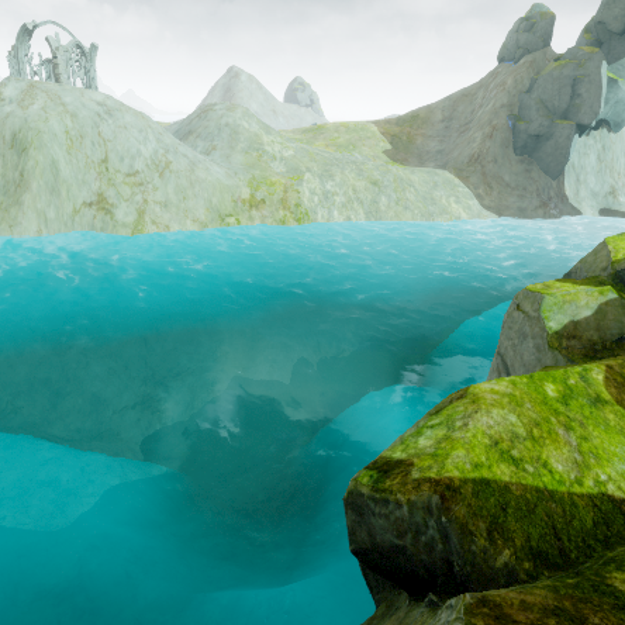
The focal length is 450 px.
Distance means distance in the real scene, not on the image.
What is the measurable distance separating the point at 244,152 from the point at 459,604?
3707cm

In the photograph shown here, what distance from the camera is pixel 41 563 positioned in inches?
401

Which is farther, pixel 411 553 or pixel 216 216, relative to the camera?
pixel 216 216

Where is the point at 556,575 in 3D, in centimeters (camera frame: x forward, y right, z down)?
(475, 234, 254)

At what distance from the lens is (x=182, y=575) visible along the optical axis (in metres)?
10.9

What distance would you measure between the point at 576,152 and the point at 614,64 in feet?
26.5

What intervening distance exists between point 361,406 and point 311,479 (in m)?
3.42

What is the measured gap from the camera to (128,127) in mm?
29240

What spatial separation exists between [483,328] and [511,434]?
18821mm

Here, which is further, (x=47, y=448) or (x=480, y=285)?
(x=480, y=285)

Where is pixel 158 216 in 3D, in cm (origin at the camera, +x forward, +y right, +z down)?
(2933, -1049, -658)

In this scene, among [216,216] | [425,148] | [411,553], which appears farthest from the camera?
[425,148]

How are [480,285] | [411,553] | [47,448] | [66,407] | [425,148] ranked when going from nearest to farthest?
[411,553] → [47,448] → [66,407] → [480,285] → [425,148]

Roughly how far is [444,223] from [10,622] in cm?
3741

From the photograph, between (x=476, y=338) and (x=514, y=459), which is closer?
(x=514, y=459)

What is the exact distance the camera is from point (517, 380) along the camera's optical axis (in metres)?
6.76

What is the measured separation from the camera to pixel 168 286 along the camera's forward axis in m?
26.4

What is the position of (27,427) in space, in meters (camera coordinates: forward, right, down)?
(19.54, -13.10, 5.22)

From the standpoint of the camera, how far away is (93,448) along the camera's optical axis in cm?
1935

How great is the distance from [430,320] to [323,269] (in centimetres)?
853

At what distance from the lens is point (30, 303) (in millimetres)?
22981

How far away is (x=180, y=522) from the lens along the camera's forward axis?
528 inches

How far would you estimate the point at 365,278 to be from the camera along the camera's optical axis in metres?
32.5
